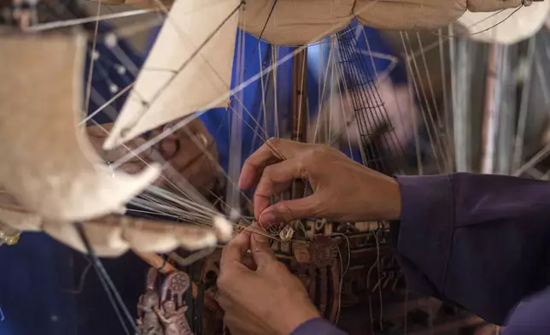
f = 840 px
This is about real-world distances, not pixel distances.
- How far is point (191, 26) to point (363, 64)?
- 32.4 cm
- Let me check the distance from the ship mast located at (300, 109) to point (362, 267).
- 19.2 cm
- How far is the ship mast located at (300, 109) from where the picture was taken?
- 92.3 cm
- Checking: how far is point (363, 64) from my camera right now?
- 100.0 cm
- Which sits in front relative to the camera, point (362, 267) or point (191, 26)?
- point (191, 26)
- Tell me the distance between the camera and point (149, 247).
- 67.4 cm
